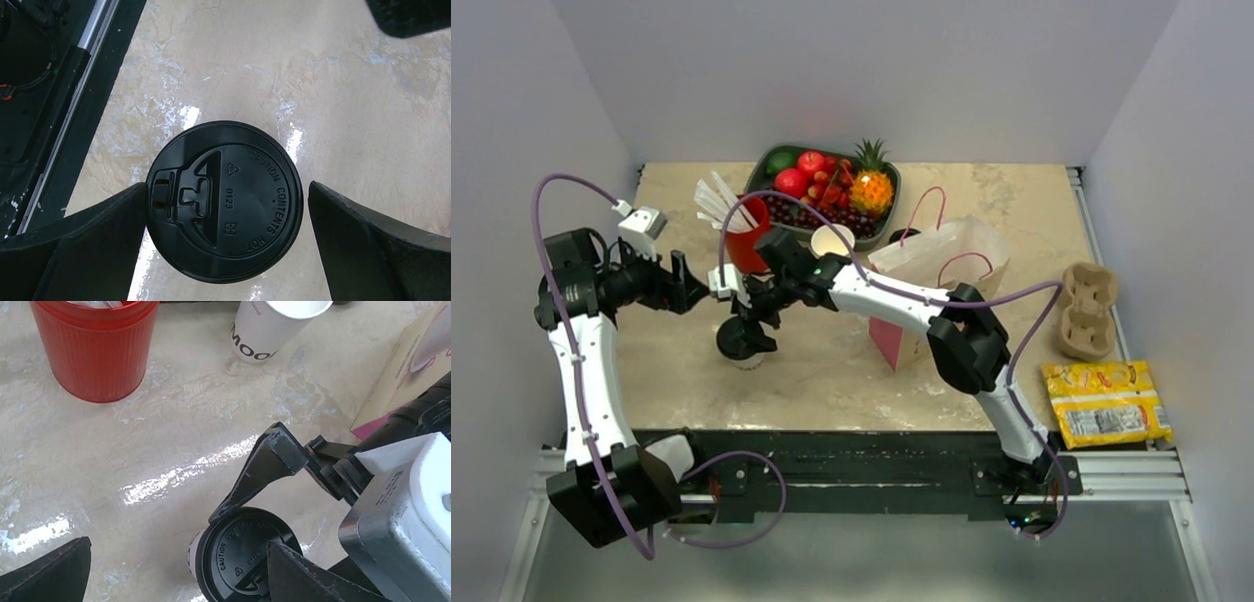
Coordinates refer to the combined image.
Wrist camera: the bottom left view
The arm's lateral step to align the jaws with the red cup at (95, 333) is 2.6in to the left.
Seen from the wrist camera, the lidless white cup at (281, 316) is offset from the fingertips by 3.6in to the right.
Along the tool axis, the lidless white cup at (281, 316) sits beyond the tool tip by 10.2in.
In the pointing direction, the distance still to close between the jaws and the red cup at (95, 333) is 6.9in.
